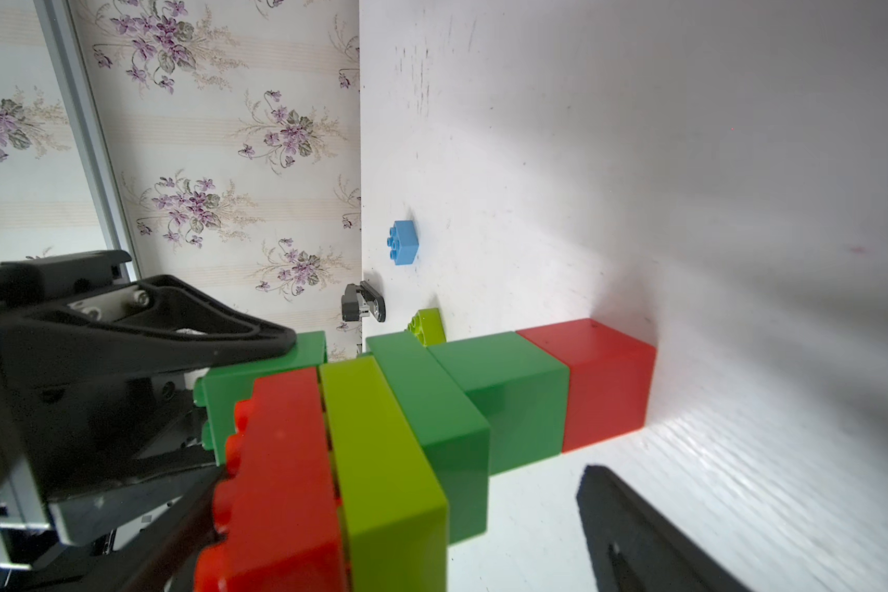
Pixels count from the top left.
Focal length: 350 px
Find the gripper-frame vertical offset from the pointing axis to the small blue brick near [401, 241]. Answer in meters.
Down by 0.030m.

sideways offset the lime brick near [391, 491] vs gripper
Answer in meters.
Left by 0.004m.

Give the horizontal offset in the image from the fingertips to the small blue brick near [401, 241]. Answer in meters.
Left by 0.008m.

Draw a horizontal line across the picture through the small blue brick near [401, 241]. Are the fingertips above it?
No.

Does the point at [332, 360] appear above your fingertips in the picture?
Yes.

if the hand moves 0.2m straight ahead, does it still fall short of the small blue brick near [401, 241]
Yes.

